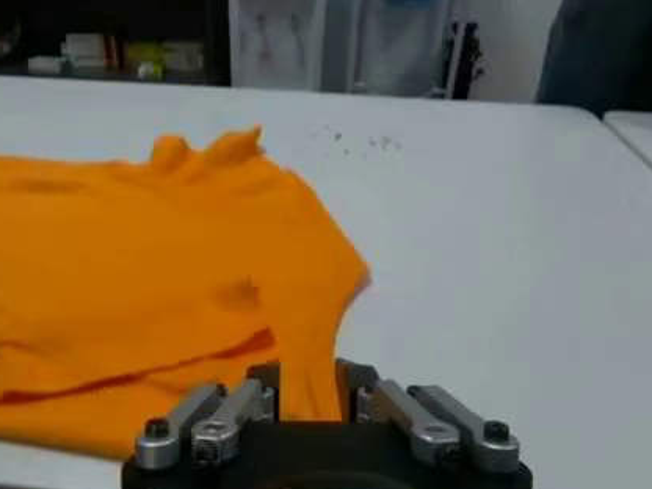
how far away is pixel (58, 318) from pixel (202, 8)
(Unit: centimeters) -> 183.5 centimeters
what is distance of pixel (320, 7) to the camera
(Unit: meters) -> 1.573 meters
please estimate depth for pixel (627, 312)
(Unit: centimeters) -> 37.4 centimeters
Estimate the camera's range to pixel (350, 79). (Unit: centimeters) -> 196.8 centimeters
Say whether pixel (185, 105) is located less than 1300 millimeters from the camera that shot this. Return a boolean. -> true
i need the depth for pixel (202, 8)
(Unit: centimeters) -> 188.0 centimeters
